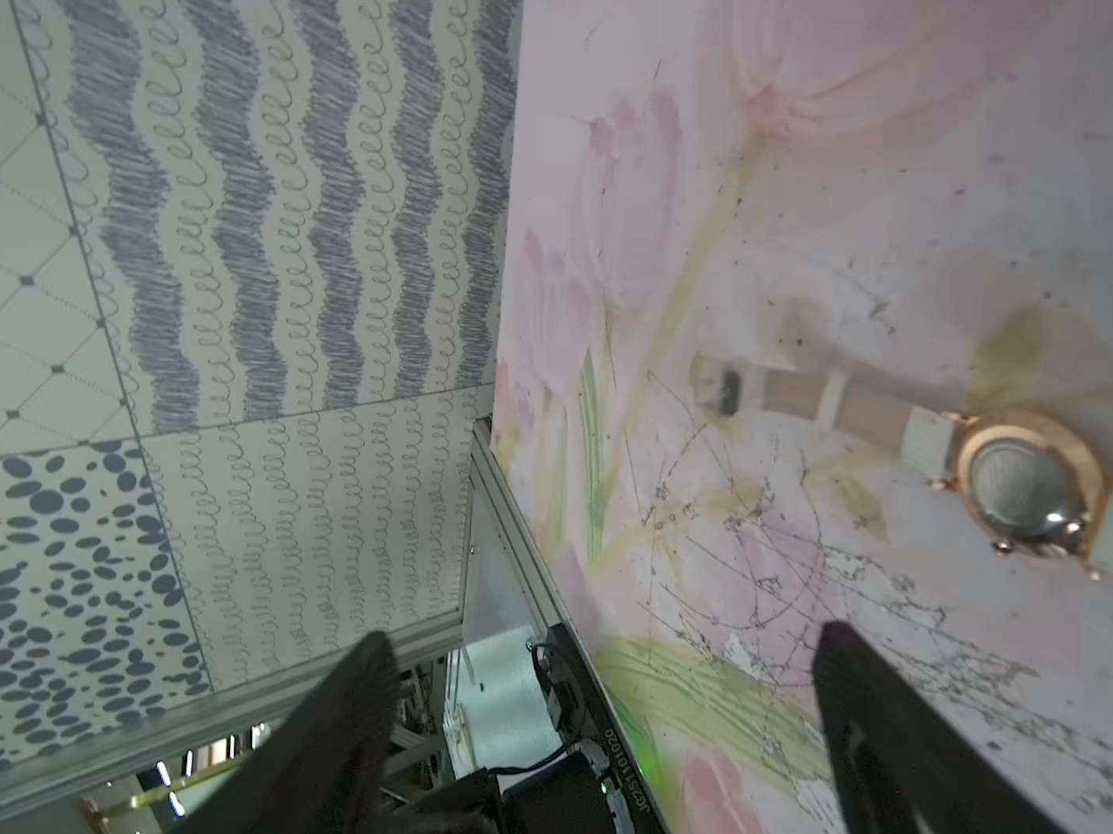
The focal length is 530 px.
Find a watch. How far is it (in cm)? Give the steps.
Location: (1027, 475)
Edge pixels: (1008, 553), (1067, 426)
Size in pixels = √((1067 - 1008)² + (553 - 426)²) = 140 px
Real size ≈ 3.3 cm
Depth = focal length × real size / size in pixels = 530 × 3.3 / 140 = 12.5 cm
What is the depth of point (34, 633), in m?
0.427
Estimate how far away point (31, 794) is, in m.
0.476
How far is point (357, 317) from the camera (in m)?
0.427
